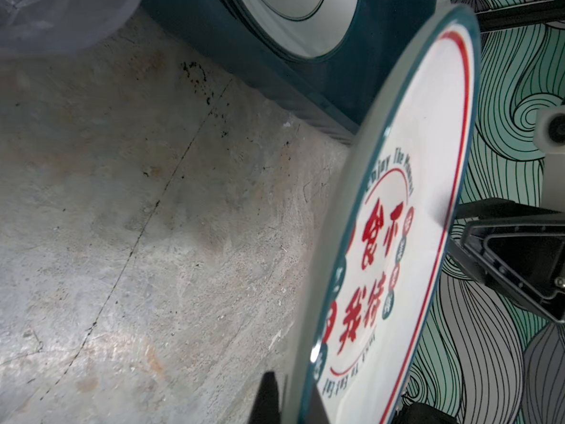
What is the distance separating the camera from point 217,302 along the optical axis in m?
0.265

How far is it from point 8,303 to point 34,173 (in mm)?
59

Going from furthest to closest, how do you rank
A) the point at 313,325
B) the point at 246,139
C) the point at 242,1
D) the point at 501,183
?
the point at 501,183, the point at 246,139, the point at 242,1, the point at 313,325

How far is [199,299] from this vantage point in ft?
0.815

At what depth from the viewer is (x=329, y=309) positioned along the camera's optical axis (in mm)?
70

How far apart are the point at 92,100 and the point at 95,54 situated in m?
0.022

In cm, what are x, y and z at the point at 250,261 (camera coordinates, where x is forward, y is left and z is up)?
(29.1, 2.9, -4.2)

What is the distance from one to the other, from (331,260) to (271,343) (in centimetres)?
28.8

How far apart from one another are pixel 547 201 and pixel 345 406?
8.61 inches

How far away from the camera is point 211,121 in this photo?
23.4 centimetres

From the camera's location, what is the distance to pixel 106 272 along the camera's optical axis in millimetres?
190

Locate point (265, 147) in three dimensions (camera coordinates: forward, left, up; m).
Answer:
(0.286, 0.015, 0.053)

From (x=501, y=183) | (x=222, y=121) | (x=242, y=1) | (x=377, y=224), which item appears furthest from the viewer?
(x=501, y=183)

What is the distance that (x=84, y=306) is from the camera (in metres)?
0.182

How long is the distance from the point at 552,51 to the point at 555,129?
64.6cm

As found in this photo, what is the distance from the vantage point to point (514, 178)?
2.288 feet

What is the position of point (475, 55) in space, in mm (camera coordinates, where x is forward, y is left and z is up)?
(139, -84, 64)

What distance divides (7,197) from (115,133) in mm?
58

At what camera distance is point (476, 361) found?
0.707 meters

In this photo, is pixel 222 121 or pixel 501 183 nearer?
pixel 222 121

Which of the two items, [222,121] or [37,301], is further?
[222,121]

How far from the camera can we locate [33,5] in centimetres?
14.5
